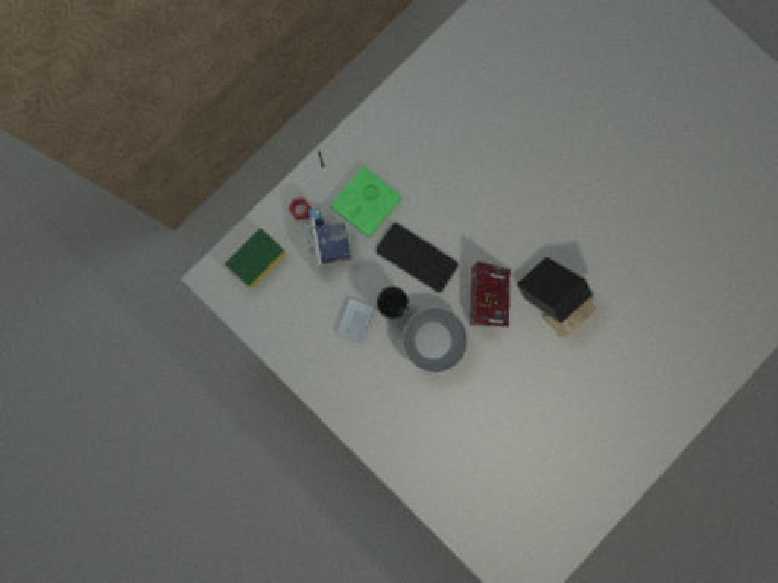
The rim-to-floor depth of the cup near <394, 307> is 3.2 inches.
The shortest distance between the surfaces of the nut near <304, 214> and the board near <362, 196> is 1.5 inches.
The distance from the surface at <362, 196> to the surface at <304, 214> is 4.7 inches.
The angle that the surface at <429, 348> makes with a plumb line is 89 deg.
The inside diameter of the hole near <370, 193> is 1.3 inches.
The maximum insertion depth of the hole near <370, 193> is 0.5 inches.
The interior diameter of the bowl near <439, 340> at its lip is 4.8 inches.
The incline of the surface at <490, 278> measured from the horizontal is 46 deg.
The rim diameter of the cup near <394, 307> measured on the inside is 2.2 inches.
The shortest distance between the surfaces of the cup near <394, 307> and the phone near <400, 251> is 1.7 inches.
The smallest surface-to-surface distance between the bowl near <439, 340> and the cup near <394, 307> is 0.6 inches.
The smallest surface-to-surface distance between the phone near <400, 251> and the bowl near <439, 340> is 1.6 inches.
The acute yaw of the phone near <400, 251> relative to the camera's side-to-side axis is 33 deg.
